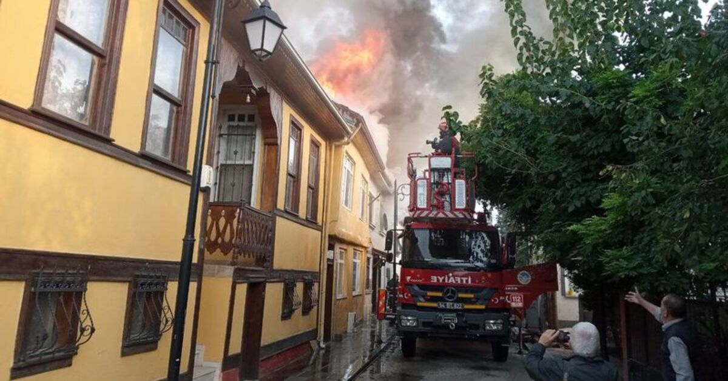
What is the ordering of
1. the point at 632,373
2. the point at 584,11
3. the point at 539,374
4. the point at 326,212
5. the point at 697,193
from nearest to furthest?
the point at 539,374, the point at 697,193, the point at 584,11, the point at 632,373, the point at 326,212

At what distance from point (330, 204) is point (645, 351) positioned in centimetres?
879

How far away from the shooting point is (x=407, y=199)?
41.1m

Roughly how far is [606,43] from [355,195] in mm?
12438

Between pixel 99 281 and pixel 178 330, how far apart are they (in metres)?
1.42

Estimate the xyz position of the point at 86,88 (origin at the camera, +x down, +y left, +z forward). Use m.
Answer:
(-1.04, 2.82, 5.09)

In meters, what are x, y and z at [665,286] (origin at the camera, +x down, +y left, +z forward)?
(1.15, -3.62, 6.01)

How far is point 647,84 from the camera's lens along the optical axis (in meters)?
6.68

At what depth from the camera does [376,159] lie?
67.1 feet

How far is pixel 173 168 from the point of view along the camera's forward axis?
6.51 meters

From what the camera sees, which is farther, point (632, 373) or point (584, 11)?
point (632, 373)

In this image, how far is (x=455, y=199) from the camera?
11.4 meters

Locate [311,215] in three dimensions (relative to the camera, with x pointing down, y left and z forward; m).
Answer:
(0.64, 1.37, 13.02)

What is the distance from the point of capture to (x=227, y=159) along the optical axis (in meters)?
10.6

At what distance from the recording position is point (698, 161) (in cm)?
432

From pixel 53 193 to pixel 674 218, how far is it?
5451 millimetres

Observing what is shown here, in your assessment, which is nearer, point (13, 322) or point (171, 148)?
point (13, 322)

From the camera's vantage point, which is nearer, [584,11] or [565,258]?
[584,11]

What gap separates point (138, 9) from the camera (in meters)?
5.76

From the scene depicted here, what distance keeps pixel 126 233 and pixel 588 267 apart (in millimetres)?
6479

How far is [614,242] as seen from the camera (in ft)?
21.9

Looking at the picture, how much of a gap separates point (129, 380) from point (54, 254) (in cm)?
190

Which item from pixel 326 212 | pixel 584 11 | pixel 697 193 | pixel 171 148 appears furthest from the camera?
pixel 326 212
